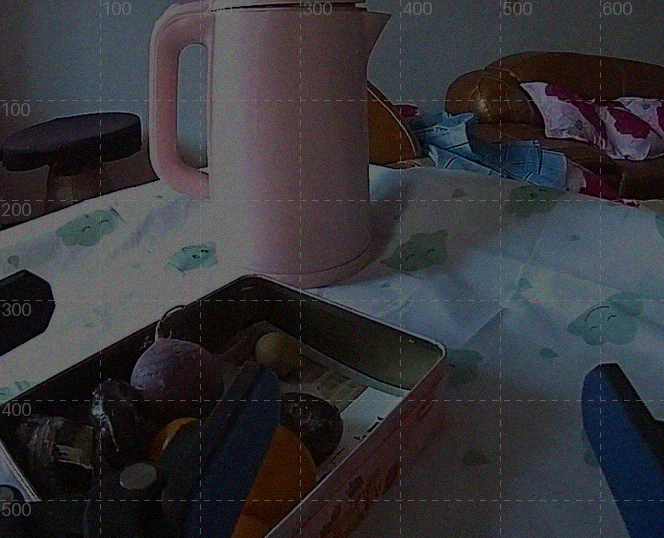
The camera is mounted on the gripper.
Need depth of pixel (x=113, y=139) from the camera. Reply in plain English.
About 1.84 meters from the camera.

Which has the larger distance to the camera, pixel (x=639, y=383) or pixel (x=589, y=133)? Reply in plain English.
Pixel (x=589, y=133), I'd say.

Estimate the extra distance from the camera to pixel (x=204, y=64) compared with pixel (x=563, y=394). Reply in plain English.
It's 2.01 meters deeper.

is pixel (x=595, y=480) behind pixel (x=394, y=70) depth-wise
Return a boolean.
false

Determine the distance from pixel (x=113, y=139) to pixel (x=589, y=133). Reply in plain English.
About 2.08 meters, straight-line.

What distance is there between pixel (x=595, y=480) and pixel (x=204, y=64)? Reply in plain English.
Approximately 2.45 meters.

